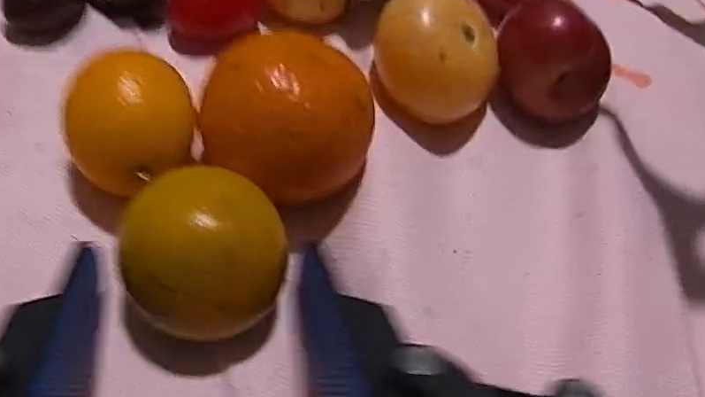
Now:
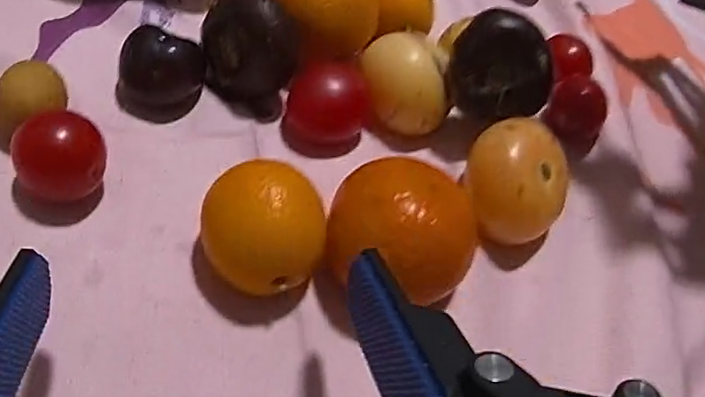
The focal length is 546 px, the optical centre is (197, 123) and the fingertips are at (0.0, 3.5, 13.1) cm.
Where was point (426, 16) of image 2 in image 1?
out of view
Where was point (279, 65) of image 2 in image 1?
out of view
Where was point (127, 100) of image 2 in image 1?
[11, 30]
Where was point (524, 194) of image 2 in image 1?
[446, 61]
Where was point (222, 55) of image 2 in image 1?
out of view
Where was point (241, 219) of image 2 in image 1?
[97, 115]
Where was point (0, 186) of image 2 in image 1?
out of view
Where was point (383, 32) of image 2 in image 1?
out of view
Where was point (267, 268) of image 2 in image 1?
[125, 159]
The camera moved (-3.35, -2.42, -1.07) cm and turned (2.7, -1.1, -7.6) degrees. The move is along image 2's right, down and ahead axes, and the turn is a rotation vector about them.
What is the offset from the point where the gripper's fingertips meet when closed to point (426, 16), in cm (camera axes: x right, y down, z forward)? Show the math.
In image 1: out of view, so can't triangulate
Depth ≈ 21.6 cm
Right of the camera ≈ 9.9 cm
Down from the camera ≈ -4.6 cm
Offset = (right, down, depth) − fingertips = (9.9, -4.6, 21.6) − (0.0, 3.5, 13.1) = (9.9, -8.1, 8.5) cm
Between the fingers? no
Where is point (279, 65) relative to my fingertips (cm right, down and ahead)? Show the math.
In image 1: out of view, so can't triangulate
Depth ≈ 18.9 cm
Right of the camera = (x − centre x) × depth ÷ focal length = (279 − 197) × 18.9 ÷ 546 = 2.8 cm
Down from the camera = (y − centre y) × depth ÷ focal length = (65 − 123) × 18.9 ÷ 546 = -2.0 cm
Offset = (right, down, depth) − fingertips = (2.8, -2.0, 18.9) − (0.0, 3.5, 13.1) = (2.8, -5.5, 5.8) cm
Between the fingers? no
